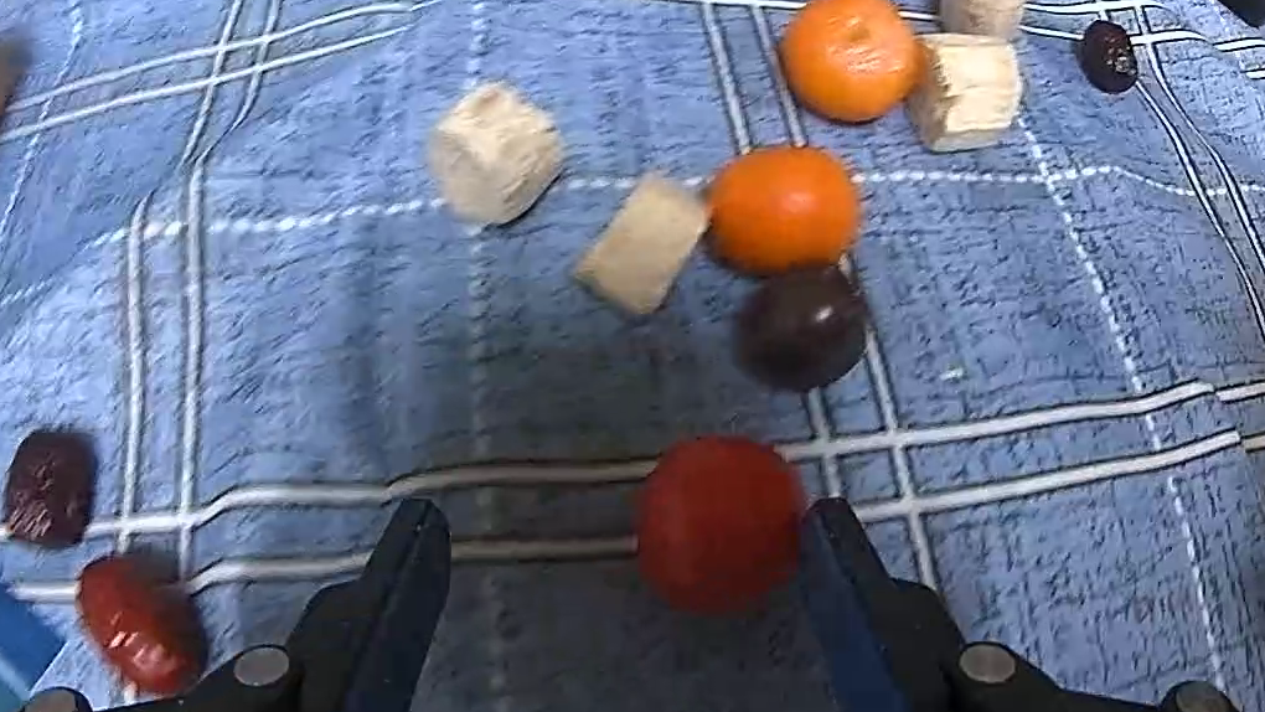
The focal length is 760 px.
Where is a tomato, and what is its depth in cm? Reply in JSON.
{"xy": [718, 520], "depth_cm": 11.6}
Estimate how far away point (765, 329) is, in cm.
14.4
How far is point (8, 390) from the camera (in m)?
0.14
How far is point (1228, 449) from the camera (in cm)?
14.8
